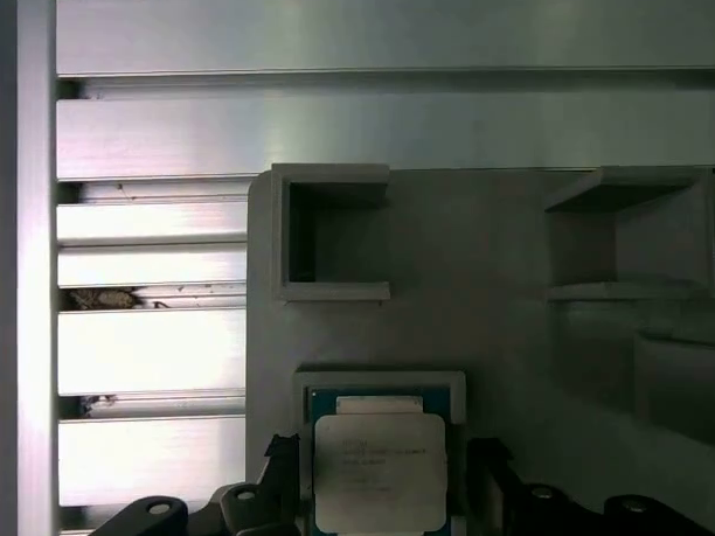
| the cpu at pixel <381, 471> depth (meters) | 0.148 |
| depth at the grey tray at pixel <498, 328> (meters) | 0.167 |
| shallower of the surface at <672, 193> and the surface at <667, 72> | surface at <672, 193> |
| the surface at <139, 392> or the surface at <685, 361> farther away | surface at <139, 392> |
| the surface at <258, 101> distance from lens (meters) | 0.175 |
